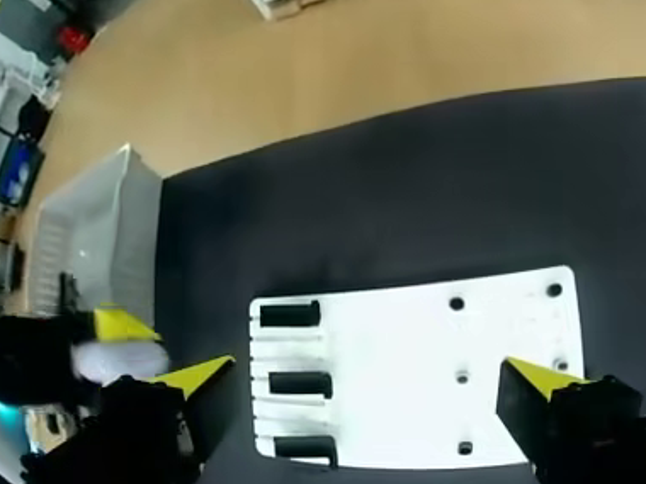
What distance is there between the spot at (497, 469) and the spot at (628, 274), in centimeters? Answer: 20
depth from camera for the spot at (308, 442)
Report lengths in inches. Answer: 11
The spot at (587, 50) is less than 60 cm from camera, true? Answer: No
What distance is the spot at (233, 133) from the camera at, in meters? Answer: 1.54
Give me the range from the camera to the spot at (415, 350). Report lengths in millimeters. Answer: 277
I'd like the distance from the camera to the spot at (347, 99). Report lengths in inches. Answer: 52
